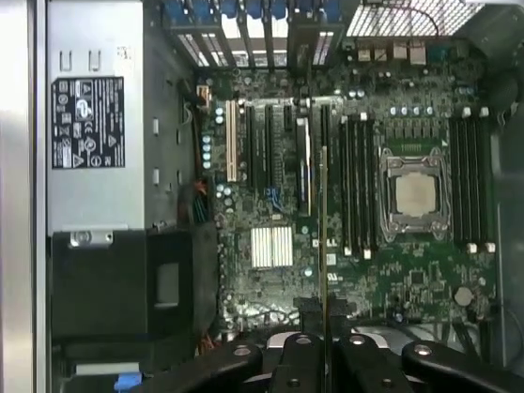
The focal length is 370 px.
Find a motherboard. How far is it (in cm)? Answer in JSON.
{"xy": [404, 231], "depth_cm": 40.4}
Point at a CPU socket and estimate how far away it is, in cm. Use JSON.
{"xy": [414, 198], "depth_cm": 40.4}
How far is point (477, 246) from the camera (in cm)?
39.8
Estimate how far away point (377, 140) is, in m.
0.413
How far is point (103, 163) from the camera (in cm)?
25.6
